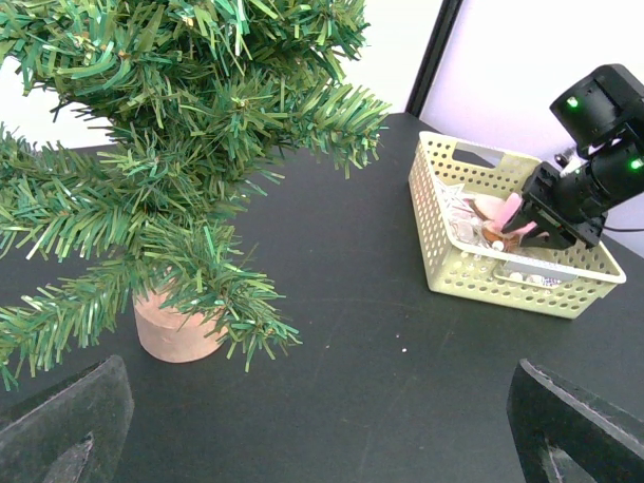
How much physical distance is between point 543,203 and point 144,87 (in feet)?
1.479

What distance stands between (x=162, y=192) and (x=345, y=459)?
0.244 meters

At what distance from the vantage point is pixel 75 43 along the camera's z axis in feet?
0.442

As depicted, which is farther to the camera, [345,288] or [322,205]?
[322,205]

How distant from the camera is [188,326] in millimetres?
328

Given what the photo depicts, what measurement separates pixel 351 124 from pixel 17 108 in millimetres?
540

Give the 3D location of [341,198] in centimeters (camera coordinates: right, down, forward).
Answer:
(2.8, -6.3, 60.9)

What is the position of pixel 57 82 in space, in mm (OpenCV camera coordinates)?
(-95, -57, 146)

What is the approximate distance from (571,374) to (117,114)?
0.485m

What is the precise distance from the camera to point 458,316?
470 mm

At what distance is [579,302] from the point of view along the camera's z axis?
19.09 inches

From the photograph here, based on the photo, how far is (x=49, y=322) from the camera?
0.799 ft

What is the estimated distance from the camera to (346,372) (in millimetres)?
380

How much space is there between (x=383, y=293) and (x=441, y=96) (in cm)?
65.0

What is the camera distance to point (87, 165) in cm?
25.1

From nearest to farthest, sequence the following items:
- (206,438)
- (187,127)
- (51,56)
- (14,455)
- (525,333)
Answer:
(14,455), (51,56), (187,127), (206,438), (525,333)

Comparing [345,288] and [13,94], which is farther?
[13,94]

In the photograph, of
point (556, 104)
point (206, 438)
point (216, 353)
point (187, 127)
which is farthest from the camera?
point (556, 104)

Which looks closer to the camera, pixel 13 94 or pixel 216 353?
pixel 216 353

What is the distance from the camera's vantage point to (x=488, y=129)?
2.885 ft

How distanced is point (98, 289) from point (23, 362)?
0.130 m

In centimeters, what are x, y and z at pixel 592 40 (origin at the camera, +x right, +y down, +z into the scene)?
(45.8, -34.0, 69.7)

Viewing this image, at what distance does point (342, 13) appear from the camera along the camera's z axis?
181 mm
